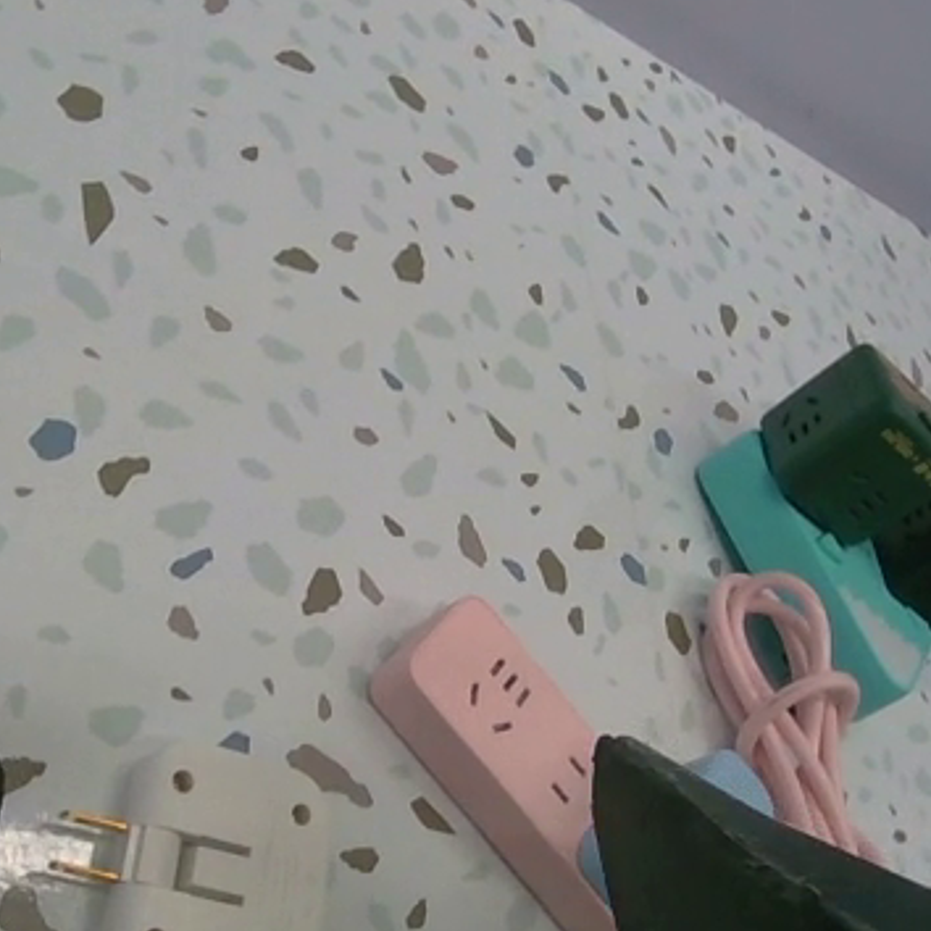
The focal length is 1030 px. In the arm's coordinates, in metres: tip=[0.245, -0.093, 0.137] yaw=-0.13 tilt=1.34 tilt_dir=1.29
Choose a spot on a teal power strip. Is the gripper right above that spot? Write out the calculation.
Teal power strip: at (884, 645)
Going straight down, the gripper lands at: (24, 888)
Gap right in the picture ≈ 0.331 m
Gap up in the picture ≈ 0.121 m
Picture right, in the arm's axes = (cos(yaw), sin(yaw)) = (cos(-0.13), sin(-0.13)) = (0.992, -0.130)
Picture up, in the arm's axes = (-sin(yaw), cos(yaw)) = (0.130, 0.992)
Move = gap right · picture right + gap up · picture up = 0.331 · (0.992, -0.130) + 0.121 · (0.130, 0.992) = (0.344, 0.077) m
New position = tip + move = (0.245, -0.093) + (0.344, 0.077) = (0.589, -0.016) m
Distance to move = √(0.344² + 0.077²) = 0.353 m
Lined up (within 0.02 m)? 0.353 ≥ 0.02, so no
